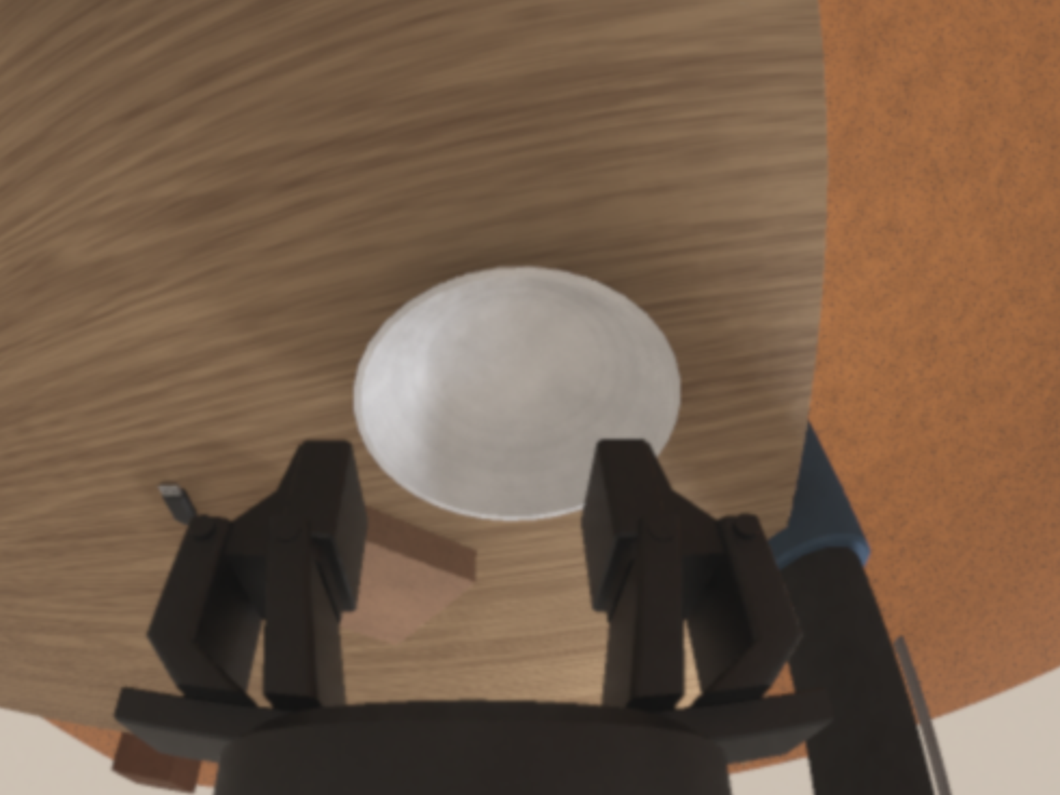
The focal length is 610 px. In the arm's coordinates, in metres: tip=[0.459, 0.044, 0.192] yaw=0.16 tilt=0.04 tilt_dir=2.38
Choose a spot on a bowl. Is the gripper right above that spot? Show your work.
Bowl: pixel (512, 389)
Spot straight below the gripper: (480, 197)
Gap right in the picture ~ 0.015 m
Gap up in the picture ~ -0.096 m
Picture right, in the arm's axes = (cos(yaw), sin(yaw)) = (cos(0.16), sin(0.16)) = (0.987, 0.159)
Picture up, in the arm's axes = (-sin(yaw), cos(yaw)) = (-0.159, 0.987)
Move = gap right * picture right + gap up * picture up = 0.015 * (0.987, 0.159) + (-0.096) * (-0.159, 0.987) = (0.030, -0.092) m
Target = tip + move = (0.459, 0.044) + (0.030, -0.092) = (0.489, -0.048) m
Length of the move = sqrt(0.030**2 + (-0.092)**2) = 0.097 m
Lined up (within 0.02 m)? 0.097 >= 0.02, so no
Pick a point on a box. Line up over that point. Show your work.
Box: pixel (406, 577)
Spot straight below the gripper: (480, 197)
Gap right in the picture ~ -0.044 m
Gap up in the picture ~ -0.225 m
Picture right, in the arm's axes = (cos(yaw), sin(yaw)) = (cos(0.16), sin(0.16)) = (0.987, 0.159)
Picture up, in the arm's axes = (-sin(yaw), cos(yaw)) = (-0.159, 0.987)
Move = gap right * picture right + gap up * picture up = -0.044 * (0.987, 0.159) + (-0.225) * (-0.159, 0.987) = (-0.008, -0.229) m
Target = tip + move = (0.459, 0.044) + (-0.008, -0.229) = (0.451, -0.185) m
Length of the move = sqrt((-0.008)**2 + (-0.229)**2) = 0.229 m
Lined up before moving (within 0.02 m)? 0.229 >= 0.02, so no
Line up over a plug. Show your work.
Plug: pixel (178, 502)
Spot straight below the gripper: (480, 197)
Gap right in the picture ~ -0.188 m
Gap up in the picture ~ -0.180 m
Picture right, in the arm's axes = (cos(yaw), sin(yaw)) = (cos(0.16), sin(0.16)) = (0.987, 0.159)
Picture up, in the arm's axes = (-sin(yaw), cos(yaw)) = (-0.159, 0.987)
Move = gap right * picture right + gap up * picture up = -0.188 * (0.987, 0.159) + (-0.180) * (-0.159, 0.987) = (-0.157, -0.208) m
Target = tip + move = (0.459, 0.044) + (-0.157, -0.208) = (0.302, -0.164) m
Length of the move = sqrt((-0.157)**2 + (-0.208)**2) = 0.261 m
Lined up before moving (within 0.02 m)? 0.261 >= 0.02, so no
